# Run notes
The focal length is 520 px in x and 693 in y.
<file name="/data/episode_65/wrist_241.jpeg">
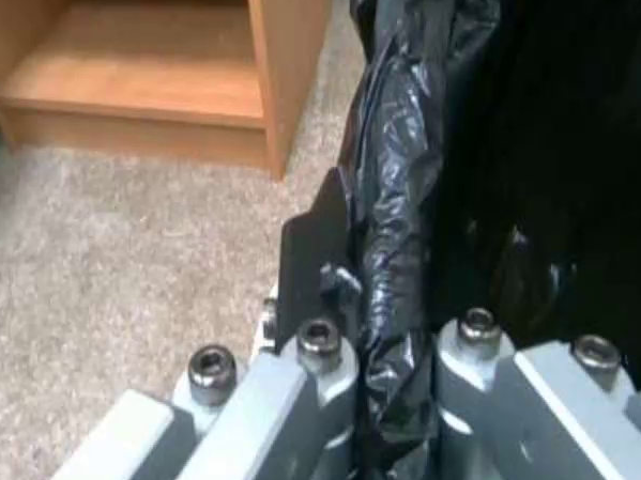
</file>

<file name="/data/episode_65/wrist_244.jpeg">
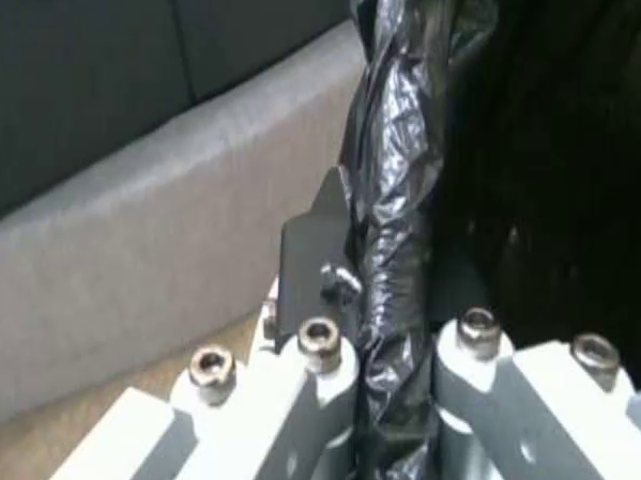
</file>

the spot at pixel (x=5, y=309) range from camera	40.3 cm
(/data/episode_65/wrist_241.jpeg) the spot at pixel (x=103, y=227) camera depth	59.8 cm
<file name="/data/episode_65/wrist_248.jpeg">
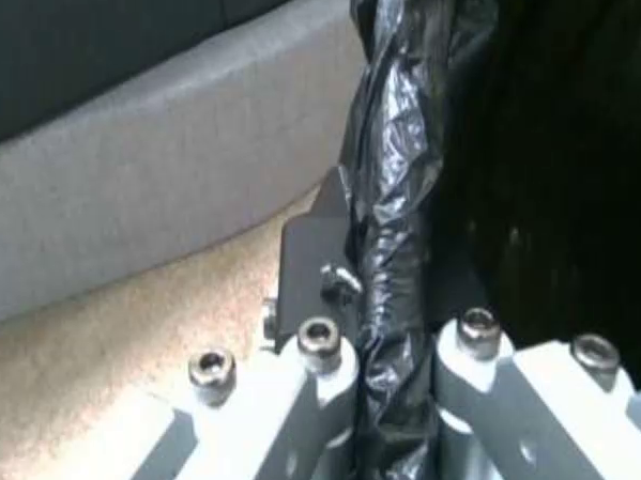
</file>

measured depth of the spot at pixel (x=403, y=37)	11.2 cm
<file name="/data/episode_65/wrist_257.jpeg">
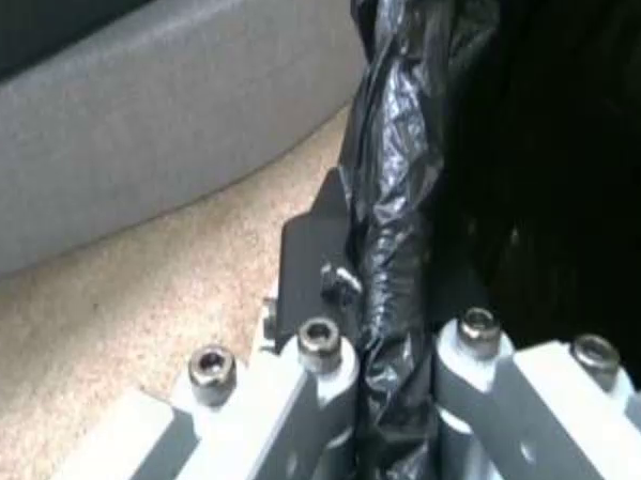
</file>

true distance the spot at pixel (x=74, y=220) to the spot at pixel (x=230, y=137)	17.4 cm
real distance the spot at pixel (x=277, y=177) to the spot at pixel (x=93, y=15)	23.6 cm
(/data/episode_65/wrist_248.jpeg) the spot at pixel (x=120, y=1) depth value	43.0 cm
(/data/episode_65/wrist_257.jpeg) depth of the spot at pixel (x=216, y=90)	52.0 cm
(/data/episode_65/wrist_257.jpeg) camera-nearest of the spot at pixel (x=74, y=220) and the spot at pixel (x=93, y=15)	the spot at pixel (x=93, y=15)
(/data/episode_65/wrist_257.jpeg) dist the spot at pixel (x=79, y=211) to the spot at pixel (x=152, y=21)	16.9 cm
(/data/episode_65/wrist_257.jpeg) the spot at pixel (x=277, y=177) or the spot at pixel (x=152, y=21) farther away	the spot at pixel (x=277, y=177)
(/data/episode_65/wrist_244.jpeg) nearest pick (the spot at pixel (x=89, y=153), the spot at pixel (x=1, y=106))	the spot at pixel (x=1, y=106)
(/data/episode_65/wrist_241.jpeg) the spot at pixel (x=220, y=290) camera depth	52.8 cm
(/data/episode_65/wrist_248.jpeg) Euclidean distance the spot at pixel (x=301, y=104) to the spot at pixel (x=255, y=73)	6.9 cm
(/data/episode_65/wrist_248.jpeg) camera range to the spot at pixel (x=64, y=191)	48.4 cm
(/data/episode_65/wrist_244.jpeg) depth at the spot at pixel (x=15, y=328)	41.8 cm
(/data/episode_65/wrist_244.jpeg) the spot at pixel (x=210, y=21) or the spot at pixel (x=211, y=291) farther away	the spot at pixel (x=211, y=291)
